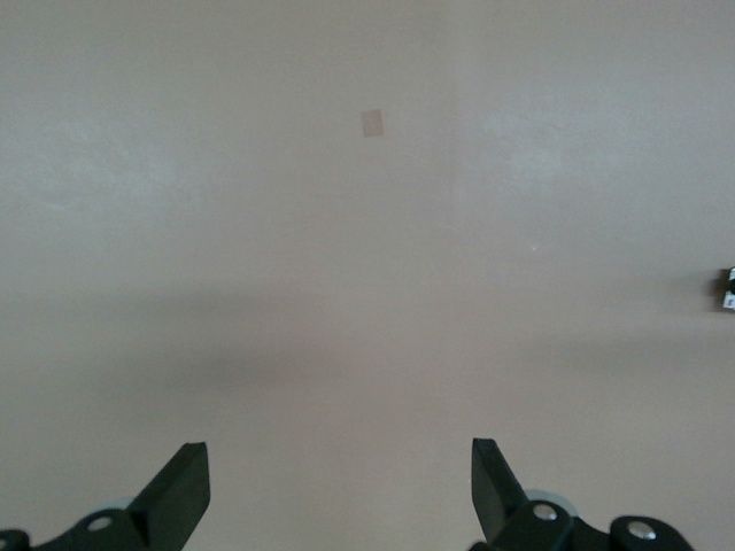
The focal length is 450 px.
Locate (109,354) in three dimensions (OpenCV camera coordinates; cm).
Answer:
(-33.2, 9.4, 56.1)

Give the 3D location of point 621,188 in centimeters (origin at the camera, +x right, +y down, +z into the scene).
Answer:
(30.3, -11.1, 53.3)

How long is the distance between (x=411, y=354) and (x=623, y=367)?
0.895 ft

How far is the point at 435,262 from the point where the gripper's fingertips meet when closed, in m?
0.401

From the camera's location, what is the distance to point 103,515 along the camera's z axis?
105 mm

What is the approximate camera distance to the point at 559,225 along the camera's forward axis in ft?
1.770

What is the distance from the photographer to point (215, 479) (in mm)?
589

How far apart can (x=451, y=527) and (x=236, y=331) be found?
0.393 m

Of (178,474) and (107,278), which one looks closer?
(178,474)

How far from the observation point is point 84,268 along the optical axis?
0.544m

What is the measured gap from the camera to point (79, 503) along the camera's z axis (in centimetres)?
59.2

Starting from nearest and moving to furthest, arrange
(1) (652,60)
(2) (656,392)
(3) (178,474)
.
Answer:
(3) (178,474)
(1) (652,60)
(2) (656,392)

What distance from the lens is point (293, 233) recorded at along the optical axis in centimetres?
53.9

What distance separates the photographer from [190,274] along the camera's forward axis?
1.793 ft

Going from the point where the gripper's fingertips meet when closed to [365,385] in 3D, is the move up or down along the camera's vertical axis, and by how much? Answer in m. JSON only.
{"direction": "down", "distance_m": 0.072}

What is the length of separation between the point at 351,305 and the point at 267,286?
107mm

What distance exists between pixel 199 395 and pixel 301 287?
195 millimetres

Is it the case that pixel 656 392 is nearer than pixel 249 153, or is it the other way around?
pixel 249 153

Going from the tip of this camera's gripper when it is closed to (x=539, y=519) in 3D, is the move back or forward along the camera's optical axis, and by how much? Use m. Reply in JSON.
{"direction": "back", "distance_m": 0.063}

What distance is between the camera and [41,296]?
0.549 meters

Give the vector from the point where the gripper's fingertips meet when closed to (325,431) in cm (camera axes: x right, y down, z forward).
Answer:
(-4.9, 13.4, 41.5)

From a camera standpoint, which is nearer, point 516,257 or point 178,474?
point 178,474

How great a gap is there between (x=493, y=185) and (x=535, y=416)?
0.302 m

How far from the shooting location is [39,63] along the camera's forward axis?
1.666 feet

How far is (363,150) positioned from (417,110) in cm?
7.8

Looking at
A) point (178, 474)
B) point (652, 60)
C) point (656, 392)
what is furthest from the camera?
point (656, 392)

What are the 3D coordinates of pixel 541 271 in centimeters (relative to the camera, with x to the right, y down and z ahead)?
(21.0, -1.1, 54.8)
